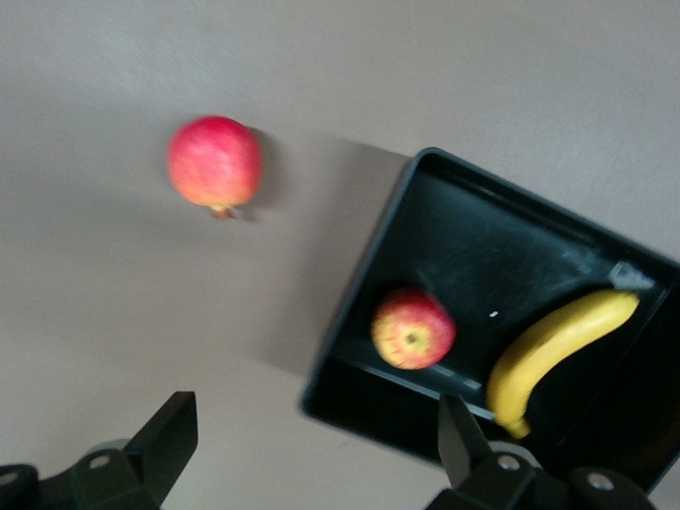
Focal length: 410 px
If you cut the picture in two and binned the half with the banana, which half, right or left, did you bin?
right
If the gripper were lined up over the apple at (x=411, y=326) but meant to reach the banana, which way should it shift in the image, left or right?
right
